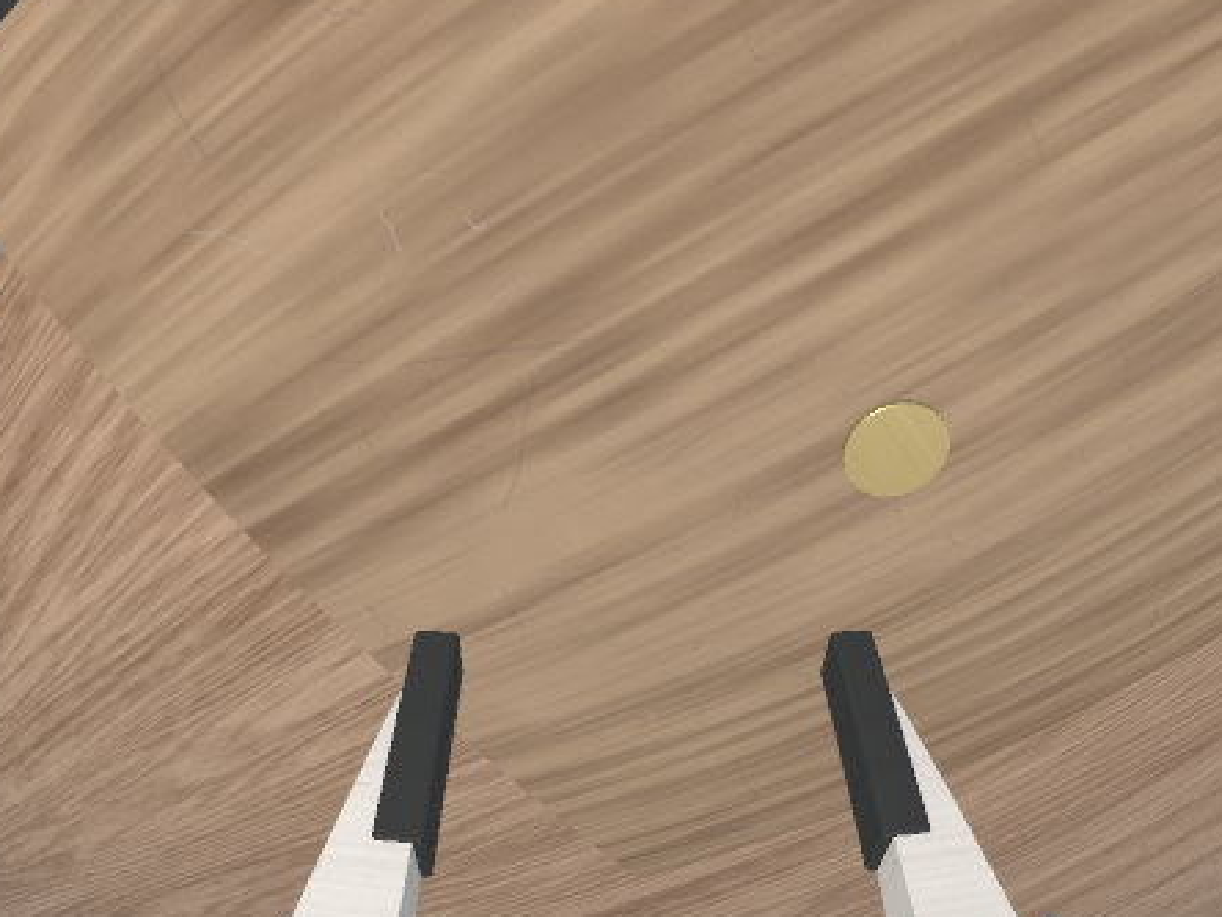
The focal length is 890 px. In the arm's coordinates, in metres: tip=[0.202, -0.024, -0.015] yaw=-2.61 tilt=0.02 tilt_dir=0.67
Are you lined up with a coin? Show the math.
Coin: pixel (895, 447)
Spot straight below the gripper: (641, 484)
Offset right in the image ≈ 0.056 m
Offset up in the image ≈ 0.012 m
Image right, in the arm's axes = (cos(yaw), sin(yaw)) = (cos(-2.61), sin(-2.61)) = (-0.862, -0.507)
Image up, in the arm's axes = (-sin(yaw), cos(yaw)) = (0.507, -0.862)
Move = offset right * image right + offset up * image up = 0.056 * (-0.862, -0.507) + 0.012 * (0.507, -0.862) = (-0.042, -0.039) m
New position = tip + move = (0.202, -0.024) + (-0.042, -0.039) = (0.160, -0.063) m
Length of the move = sqrt((-0.042)^2 + (-0.039)^2) = 0.057 m
Lined up (within 0.02 m)? 0.057 >= 0.02, so no
